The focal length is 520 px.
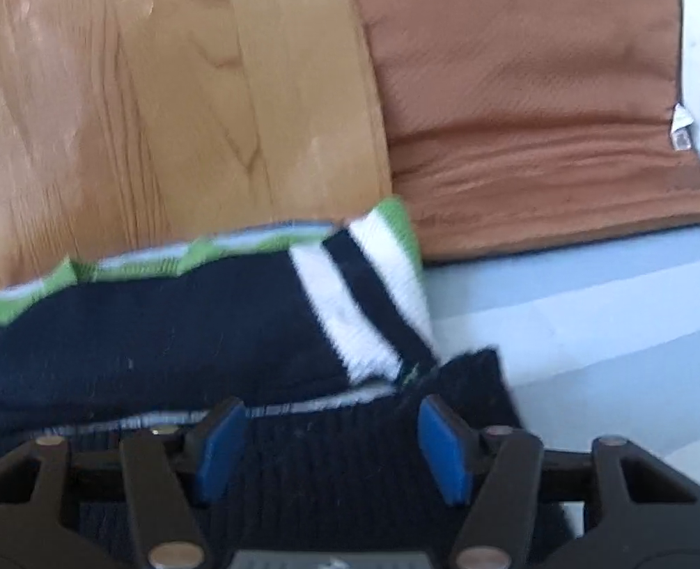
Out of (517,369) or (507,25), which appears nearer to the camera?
(517,369)

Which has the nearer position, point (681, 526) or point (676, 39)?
point (681, 526)

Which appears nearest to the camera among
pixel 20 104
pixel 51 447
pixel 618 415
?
pixel 51 447

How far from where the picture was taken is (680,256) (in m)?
0.30

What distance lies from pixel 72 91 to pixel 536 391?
1.299ft

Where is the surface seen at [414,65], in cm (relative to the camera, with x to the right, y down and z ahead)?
(5.3, -18.1, 39.9)

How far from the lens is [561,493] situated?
0.275 ft

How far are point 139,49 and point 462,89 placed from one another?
26.9 centimetres

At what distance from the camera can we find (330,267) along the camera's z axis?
0.26m

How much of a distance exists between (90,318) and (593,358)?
25.1 cm

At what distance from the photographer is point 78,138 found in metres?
0.38

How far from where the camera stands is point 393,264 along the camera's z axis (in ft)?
0.83

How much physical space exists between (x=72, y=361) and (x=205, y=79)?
0.843ft

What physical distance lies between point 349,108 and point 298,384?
0.910ft

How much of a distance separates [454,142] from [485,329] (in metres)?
0.23

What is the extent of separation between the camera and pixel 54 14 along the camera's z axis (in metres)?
0.32

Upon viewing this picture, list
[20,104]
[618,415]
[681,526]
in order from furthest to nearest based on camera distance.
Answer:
[20,104] → [618,415] → [681,526]

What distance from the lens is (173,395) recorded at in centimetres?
19.9

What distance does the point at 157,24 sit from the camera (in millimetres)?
351

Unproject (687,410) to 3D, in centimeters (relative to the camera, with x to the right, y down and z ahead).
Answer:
(14.7, 5.4, 18.6)

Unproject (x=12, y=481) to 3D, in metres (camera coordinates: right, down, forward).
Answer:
(-0.057, 0.033, 0.069)

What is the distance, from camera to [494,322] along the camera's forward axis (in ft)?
0.86

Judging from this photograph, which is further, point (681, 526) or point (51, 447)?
point (51, 447)
